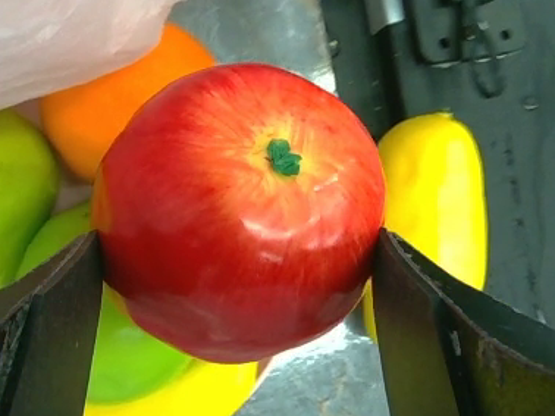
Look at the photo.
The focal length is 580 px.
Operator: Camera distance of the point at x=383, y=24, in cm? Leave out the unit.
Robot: 32.4
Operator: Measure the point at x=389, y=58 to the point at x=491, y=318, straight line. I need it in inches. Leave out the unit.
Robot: 10.0
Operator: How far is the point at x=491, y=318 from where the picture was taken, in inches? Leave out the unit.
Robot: 3.7
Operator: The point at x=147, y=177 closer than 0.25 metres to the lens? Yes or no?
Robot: yes
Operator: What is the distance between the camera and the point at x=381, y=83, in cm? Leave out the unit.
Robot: 33.5
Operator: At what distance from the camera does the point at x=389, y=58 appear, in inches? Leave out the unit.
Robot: 12.8
